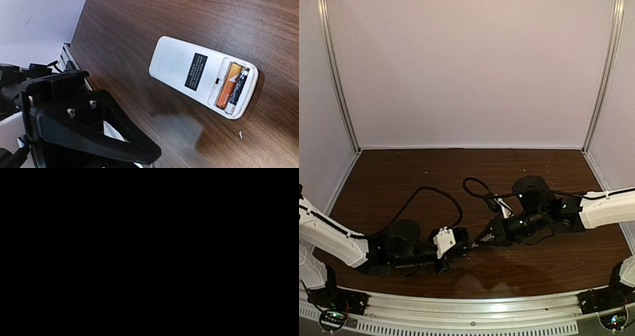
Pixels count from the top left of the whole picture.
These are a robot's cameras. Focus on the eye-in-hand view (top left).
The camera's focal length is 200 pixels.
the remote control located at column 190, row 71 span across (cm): 5.3
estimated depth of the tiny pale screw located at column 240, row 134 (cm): 17.9
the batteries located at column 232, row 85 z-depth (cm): 17.5
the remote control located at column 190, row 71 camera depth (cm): 20.8
